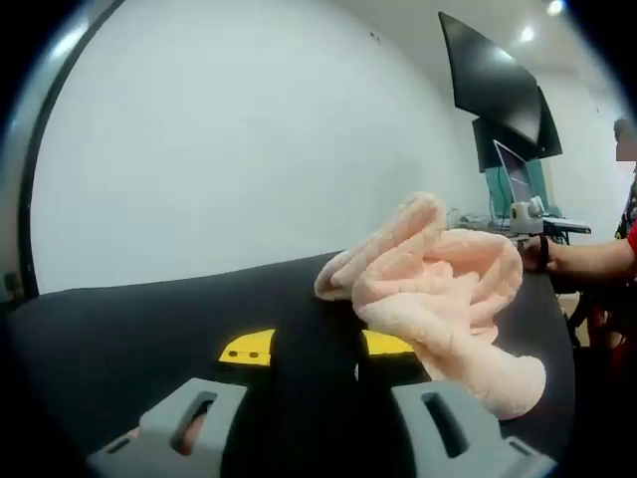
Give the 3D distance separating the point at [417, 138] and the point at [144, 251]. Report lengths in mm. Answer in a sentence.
It's about 1319 mm.
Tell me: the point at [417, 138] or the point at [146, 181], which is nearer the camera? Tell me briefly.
Looks like the point at [146, 181].
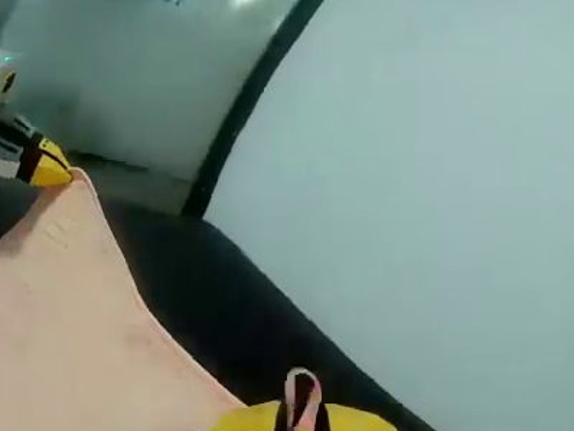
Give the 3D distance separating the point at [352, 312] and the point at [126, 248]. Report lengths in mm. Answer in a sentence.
It's about 406 mm.
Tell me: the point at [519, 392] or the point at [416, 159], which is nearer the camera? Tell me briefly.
Looks like the point at [519, 392].
